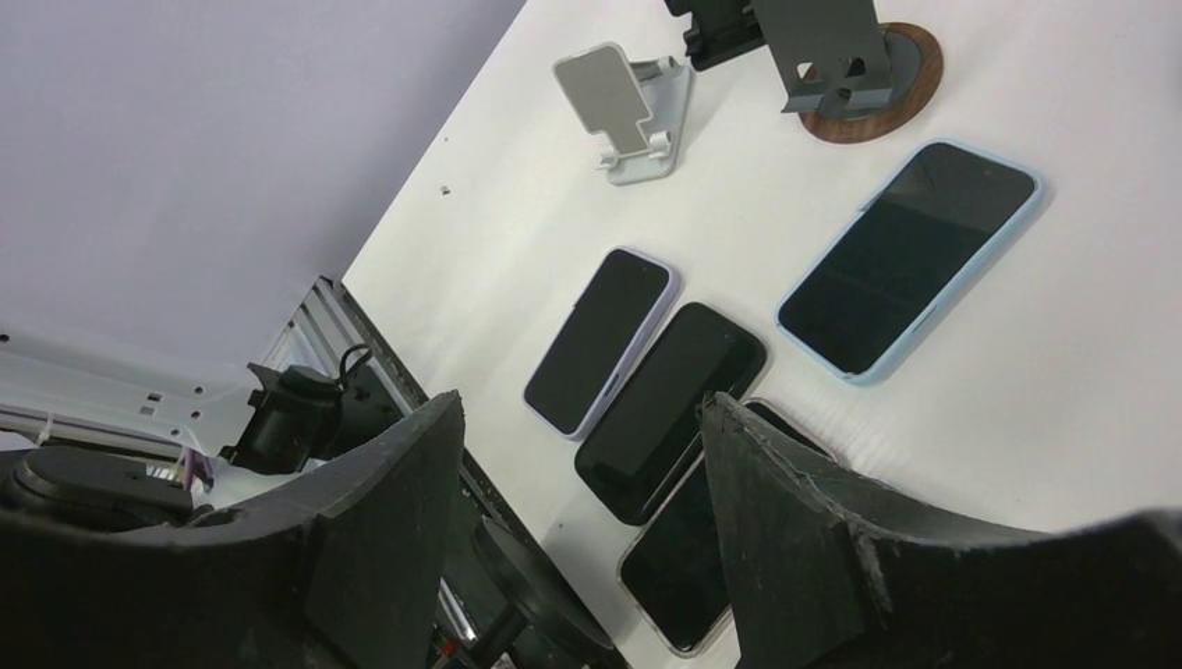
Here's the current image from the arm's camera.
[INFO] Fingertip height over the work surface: 9.6 inches
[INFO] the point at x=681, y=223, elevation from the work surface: 0.0 inches
